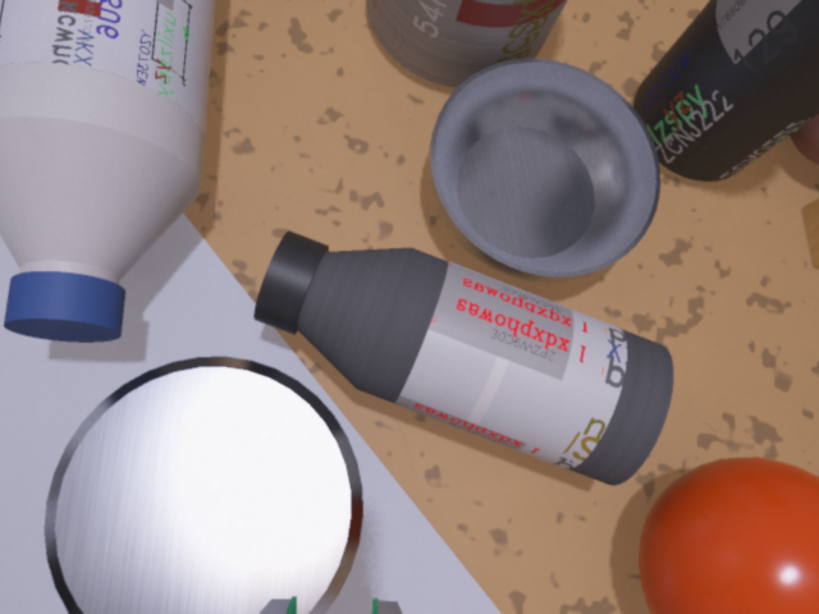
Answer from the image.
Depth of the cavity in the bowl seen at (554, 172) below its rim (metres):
0.023
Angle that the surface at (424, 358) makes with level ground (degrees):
32
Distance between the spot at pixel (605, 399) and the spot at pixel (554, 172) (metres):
0.101
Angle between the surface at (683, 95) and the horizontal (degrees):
90
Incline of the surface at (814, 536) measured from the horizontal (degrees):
23
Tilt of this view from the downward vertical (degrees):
17
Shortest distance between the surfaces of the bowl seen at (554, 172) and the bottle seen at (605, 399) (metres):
0.007
